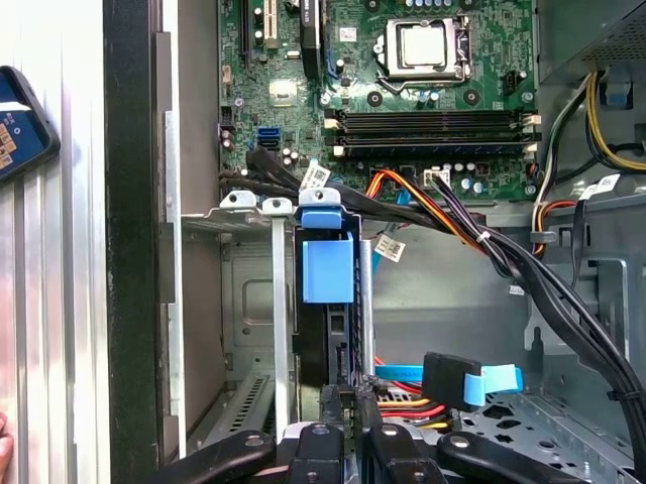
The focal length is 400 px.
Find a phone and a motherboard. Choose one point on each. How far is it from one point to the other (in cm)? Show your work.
Phone: pixel (30, 141), depth ~ 31.4 cm
Motherboard: pixel (416, 88), depth ~ 31.0 cm
Gap in the image plane ~ 30.8 cm
Depth gap = 31.4 - 31.0 = 0.4 cm
Straight-line distance = sqrt(gap in the image plane**2 + depth gap**2) = sqrt(30.8**2 + 0.4**2) = 30.8 cm
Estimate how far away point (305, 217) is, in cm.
16.3
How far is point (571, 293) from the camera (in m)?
0.224
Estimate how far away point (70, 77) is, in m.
0.328
